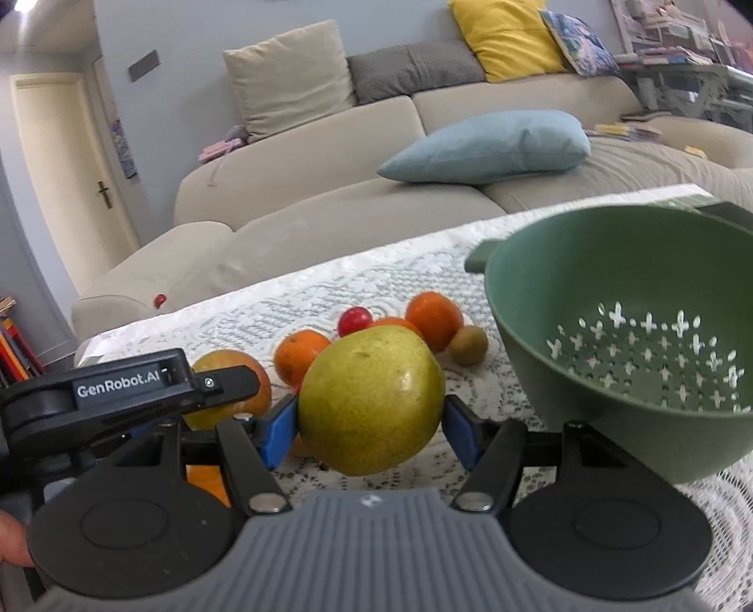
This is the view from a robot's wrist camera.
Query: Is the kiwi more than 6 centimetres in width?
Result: No
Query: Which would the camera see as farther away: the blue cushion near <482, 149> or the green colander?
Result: The blue cushion
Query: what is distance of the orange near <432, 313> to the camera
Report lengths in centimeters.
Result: 24.6 centimetres
